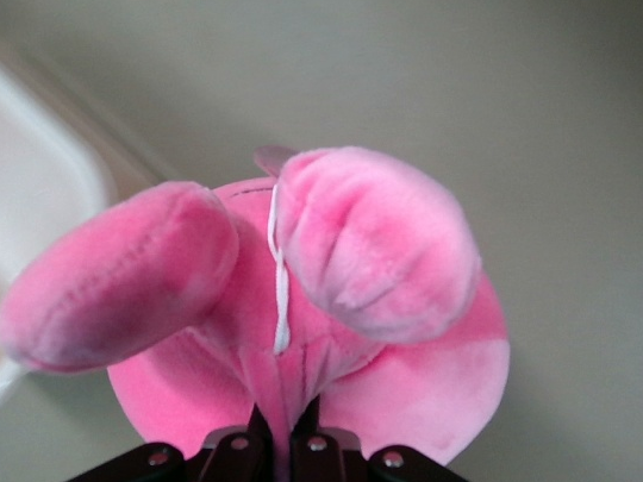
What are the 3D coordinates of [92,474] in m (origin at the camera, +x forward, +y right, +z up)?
(0.105, -0.053, -0.054)

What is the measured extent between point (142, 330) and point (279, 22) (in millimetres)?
347

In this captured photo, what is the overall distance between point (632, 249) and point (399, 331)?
12.52 inches

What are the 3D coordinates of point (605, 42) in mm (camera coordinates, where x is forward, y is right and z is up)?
(360, 224, 157)

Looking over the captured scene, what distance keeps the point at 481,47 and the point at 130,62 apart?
318 millimetres

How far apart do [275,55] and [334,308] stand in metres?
0.327

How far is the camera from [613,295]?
0.369 meters

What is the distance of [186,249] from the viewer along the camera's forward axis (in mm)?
145

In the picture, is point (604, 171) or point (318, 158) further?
point (604, 171)

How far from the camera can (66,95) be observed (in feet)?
1.471

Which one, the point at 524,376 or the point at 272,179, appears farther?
the point at 524,376

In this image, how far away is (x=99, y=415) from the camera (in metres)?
0.463

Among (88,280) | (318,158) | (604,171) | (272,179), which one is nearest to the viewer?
(88,280)

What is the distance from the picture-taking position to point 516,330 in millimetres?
385

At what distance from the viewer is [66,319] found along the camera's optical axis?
12.5 cm

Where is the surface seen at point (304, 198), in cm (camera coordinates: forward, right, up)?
(14.8, -0.6, 1.4)

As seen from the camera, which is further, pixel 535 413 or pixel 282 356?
pixel 535 413

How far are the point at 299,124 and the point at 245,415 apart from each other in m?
0.303

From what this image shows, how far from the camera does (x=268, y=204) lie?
170 millimetres

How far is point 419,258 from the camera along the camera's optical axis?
13.6 cm

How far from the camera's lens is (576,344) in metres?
0.376

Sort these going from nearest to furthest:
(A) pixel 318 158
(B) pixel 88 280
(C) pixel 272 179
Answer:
(B) pixel 88 280
(A) pixel 318 158
(C) pixel 272 179

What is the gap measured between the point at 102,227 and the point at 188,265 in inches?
1.11
